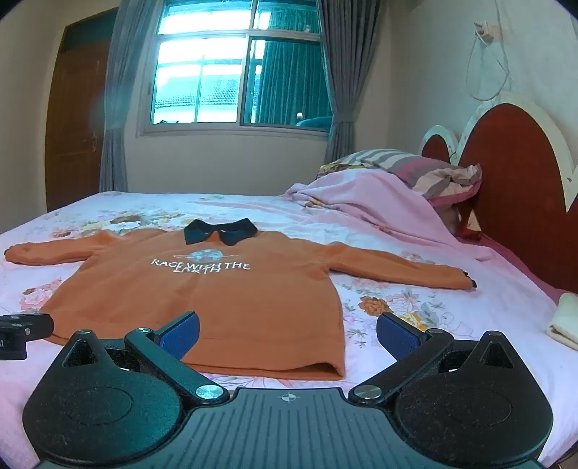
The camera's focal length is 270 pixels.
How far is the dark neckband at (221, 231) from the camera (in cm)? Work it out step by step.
Physical span ≈ 20.4 cm
Edges: (184, 233), (257, 231)
Span in pixels = sqrt((257 - 184)^2 + (233 - 231)^2) = 73 px
Depth = focal length * physical span / span in pixels = 270 * 20.4 / 73 = 75.5 cm
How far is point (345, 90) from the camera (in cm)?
180.2
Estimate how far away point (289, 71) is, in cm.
188.2
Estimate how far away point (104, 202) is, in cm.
106.2
